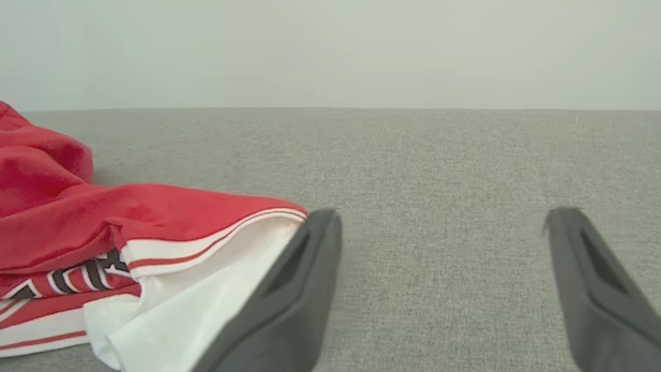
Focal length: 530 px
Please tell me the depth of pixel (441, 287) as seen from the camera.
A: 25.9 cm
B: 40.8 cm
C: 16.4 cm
A
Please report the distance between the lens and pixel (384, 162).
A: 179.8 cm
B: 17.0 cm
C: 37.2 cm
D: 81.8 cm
C
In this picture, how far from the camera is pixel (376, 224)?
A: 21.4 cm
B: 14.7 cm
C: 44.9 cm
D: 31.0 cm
D
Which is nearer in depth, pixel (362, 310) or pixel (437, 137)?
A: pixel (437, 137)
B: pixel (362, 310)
B
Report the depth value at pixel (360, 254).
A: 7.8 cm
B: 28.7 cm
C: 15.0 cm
B
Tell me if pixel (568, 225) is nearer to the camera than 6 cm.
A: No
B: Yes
A
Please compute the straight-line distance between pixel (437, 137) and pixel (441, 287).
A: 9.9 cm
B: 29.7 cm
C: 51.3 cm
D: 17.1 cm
D
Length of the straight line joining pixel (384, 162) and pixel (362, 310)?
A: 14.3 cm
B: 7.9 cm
A
